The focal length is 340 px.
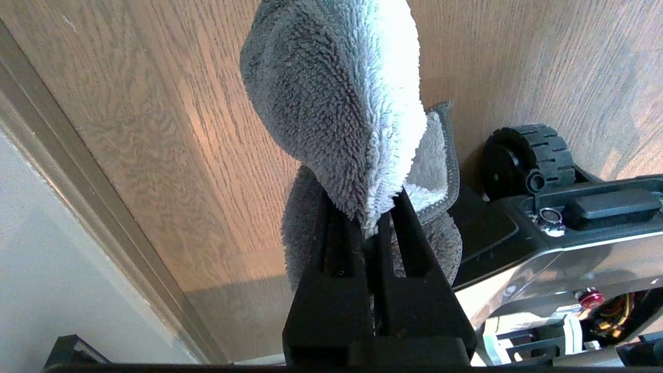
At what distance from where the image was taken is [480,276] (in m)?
0.350

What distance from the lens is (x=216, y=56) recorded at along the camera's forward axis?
1.246 ft

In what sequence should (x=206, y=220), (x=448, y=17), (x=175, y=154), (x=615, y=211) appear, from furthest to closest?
(x=206, y=220) > (x=175, y=154) > (x=448, y=17) > (x=615, y=211)

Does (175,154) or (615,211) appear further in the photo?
(175,154)

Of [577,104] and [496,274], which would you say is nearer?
[496,274]

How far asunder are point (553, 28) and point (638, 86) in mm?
202

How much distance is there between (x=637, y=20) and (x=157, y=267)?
798mm

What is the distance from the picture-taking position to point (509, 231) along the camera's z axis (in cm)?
34.7

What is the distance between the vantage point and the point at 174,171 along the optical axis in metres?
0.474

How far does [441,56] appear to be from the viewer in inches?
16.63

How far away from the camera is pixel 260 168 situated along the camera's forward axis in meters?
0.492

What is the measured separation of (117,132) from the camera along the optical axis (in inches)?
16.58

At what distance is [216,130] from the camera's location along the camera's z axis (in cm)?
44.1

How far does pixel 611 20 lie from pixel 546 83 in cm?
9.7

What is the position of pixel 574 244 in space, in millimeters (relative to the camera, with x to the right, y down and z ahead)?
(236, 52, 325)

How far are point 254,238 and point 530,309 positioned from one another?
43.0 centimetres

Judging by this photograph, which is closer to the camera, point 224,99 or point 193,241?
point 224,99

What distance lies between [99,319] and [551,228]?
0.558 meters

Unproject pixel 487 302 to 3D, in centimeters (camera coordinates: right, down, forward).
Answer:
(18.1, 12.9, 38.9)

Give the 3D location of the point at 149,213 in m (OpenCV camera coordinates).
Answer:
(-0.281, 0.034, 0.519)

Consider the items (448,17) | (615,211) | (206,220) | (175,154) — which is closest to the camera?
(615,211)

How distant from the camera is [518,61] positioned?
1.456 ft

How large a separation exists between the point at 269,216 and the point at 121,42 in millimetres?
312
